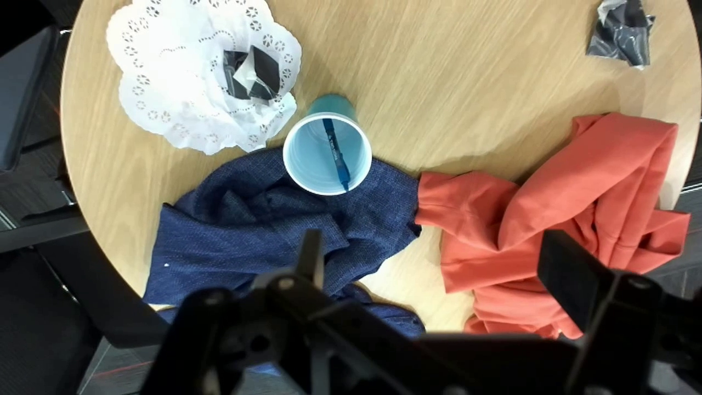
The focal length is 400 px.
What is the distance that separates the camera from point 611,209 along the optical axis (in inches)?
22.15

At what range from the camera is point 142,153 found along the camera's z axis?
0.563m

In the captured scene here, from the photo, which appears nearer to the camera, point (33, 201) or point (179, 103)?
point (179, 103)

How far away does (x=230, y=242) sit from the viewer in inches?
21.70

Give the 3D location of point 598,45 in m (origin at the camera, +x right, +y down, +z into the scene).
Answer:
(0.297, -0.186, 0.491)

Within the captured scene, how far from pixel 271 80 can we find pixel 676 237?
624 millimetres

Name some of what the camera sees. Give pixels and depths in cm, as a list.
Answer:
- table (454, 71): 52.1 cm
- blue cloth (262, 230): 55.8 cm
- doily (164, 71): 49.3 cm
- red cloth (532, 209): 55.1 cm
- pen (335, 150): 47.7 cm

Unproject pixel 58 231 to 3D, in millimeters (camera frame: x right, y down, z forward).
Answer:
(-573, 63, 779)

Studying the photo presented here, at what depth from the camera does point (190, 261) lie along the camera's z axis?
1.850 feet

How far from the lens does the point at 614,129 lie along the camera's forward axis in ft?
1.728

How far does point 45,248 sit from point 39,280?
0.087m

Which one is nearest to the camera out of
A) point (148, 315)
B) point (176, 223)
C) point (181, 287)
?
point (176, 223)

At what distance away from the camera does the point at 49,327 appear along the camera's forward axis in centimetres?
99.8

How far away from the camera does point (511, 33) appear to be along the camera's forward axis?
49.7 cm

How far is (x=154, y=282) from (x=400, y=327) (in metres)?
0.420

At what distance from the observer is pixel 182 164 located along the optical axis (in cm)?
57.3

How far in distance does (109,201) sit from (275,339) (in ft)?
1.969

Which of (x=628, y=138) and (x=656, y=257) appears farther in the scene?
(x=656, y=257)
